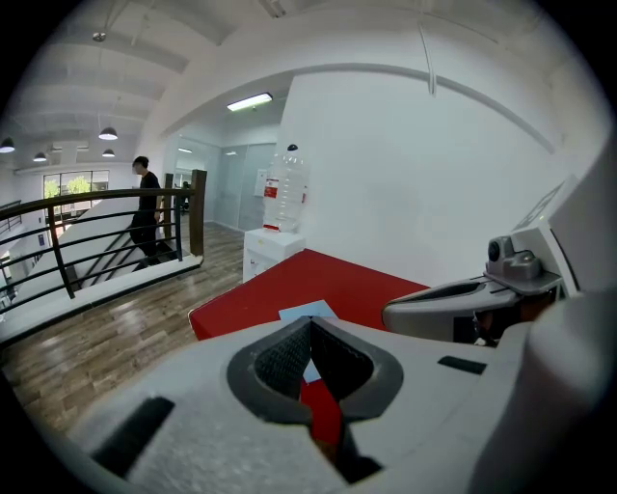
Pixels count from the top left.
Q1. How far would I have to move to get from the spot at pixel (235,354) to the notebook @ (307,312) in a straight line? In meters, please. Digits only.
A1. 0.394

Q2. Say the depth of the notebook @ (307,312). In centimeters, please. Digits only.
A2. 41.5

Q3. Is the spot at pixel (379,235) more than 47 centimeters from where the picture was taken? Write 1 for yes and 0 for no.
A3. 1

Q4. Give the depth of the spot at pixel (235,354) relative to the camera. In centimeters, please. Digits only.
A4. 5.2

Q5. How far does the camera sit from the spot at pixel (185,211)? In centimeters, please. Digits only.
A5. 415.8

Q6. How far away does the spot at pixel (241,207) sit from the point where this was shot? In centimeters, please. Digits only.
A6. 382.6

